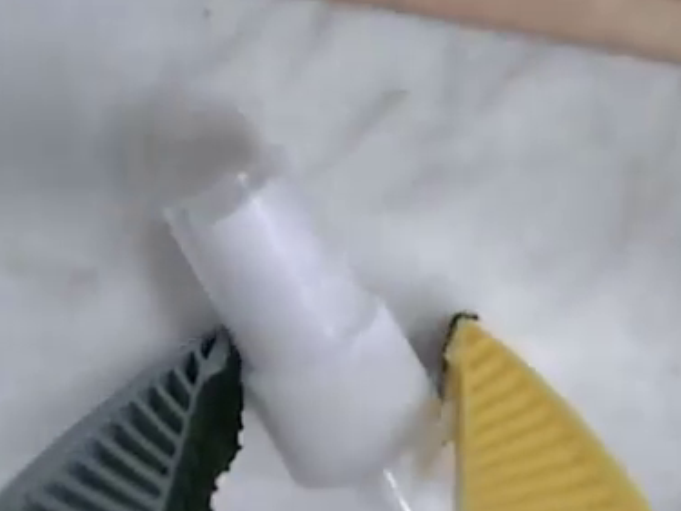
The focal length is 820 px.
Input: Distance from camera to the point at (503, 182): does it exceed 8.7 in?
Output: No.
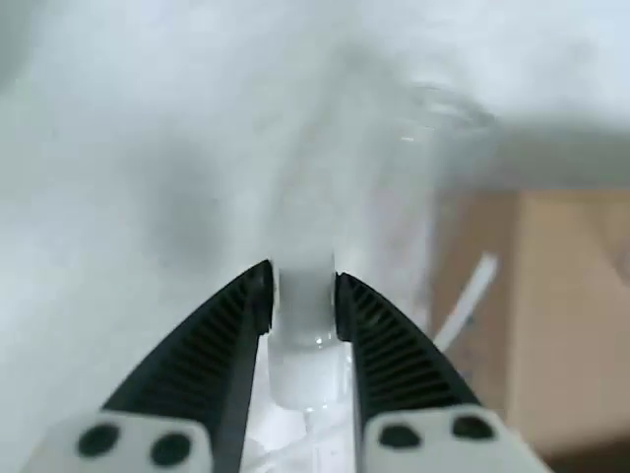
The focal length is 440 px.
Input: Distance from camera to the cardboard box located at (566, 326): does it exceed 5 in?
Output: Yes.
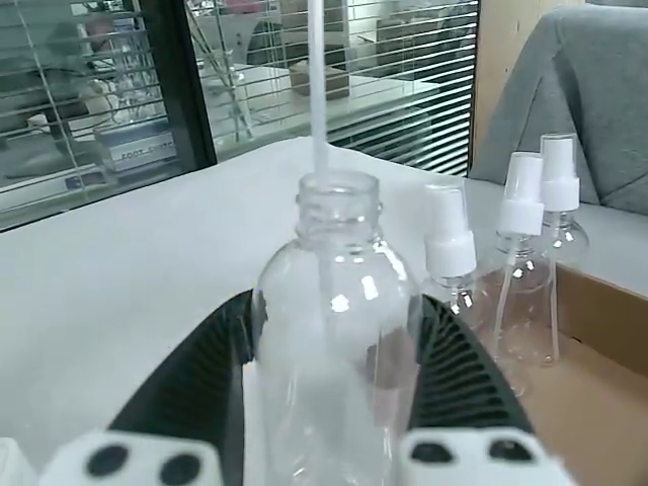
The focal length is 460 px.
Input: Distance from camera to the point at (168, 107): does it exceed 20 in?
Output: Yes.
